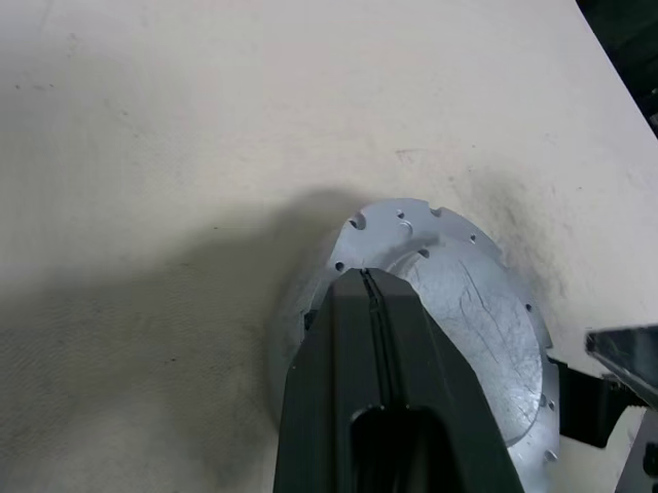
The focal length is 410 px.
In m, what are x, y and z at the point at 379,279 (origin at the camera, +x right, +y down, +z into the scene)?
(0.012, 0.007, 0.092)

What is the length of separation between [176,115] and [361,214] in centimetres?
6.5

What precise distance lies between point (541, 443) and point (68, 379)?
0.121 metres

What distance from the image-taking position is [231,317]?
0.375ft

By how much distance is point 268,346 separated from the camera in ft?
0.385

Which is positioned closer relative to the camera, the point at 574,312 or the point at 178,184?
the point at 178,184

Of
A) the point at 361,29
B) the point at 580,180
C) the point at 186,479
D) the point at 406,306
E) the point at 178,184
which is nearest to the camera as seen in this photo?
the point at 406,306

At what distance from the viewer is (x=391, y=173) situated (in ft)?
0.564

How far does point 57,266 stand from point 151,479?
5.4 cm

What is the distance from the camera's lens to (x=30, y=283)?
9.1 cm

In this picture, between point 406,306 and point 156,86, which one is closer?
point 406,306

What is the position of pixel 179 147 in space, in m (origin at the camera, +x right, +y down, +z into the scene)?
(-0.045, -0.031, 0.122)

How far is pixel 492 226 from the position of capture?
0.666ft

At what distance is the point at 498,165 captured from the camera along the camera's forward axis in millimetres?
224

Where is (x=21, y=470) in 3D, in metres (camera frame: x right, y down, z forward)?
(-0.061, 0.045, 0.081)

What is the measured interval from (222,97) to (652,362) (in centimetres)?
15.8

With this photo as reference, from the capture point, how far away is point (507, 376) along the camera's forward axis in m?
0.111

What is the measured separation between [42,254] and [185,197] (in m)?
0.038

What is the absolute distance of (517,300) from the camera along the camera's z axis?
0.123 metres

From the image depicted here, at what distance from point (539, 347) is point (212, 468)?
0.319ft

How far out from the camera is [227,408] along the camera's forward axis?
10.6 centimetres

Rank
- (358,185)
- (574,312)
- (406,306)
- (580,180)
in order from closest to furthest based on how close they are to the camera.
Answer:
1. (406,306)
2. (358,185)
3. (574,312)
4. (580,180)

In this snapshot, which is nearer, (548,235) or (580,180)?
(548,235)
